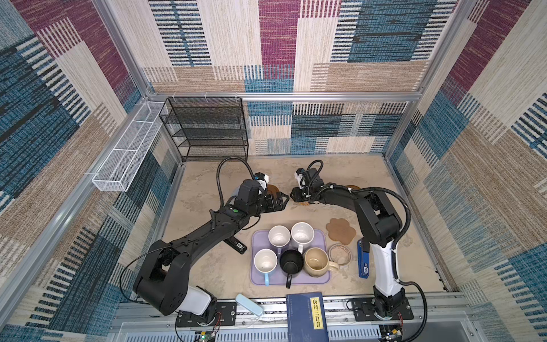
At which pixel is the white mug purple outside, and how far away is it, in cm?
(279, 236), 90.0 cm
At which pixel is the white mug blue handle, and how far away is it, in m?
(265, 260), 0.849 m
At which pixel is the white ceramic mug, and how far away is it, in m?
(302, 234), 0.911 m
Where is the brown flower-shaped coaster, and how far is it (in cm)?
(339, 230), 93.4 cm
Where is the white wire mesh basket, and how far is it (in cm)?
(144, 120), 90.1 cm
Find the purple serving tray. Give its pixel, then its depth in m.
(260, 239), 0.913 m
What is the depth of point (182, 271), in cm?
42.8
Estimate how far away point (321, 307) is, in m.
0.739
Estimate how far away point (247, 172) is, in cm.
75.3
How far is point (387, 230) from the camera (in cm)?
56.8
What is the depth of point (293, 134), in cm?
115.7
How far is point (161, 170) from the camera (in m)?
1.079
